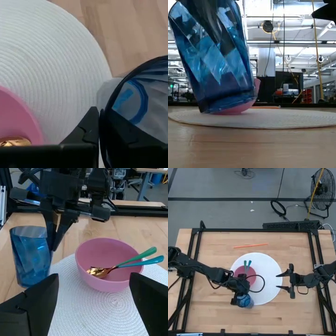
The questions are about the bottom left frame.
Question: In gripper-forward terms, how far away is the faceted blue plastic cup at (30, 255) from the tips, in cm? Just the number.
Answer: 15.1

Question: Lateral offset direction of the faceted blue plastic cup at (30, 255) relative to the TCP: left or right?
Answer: left

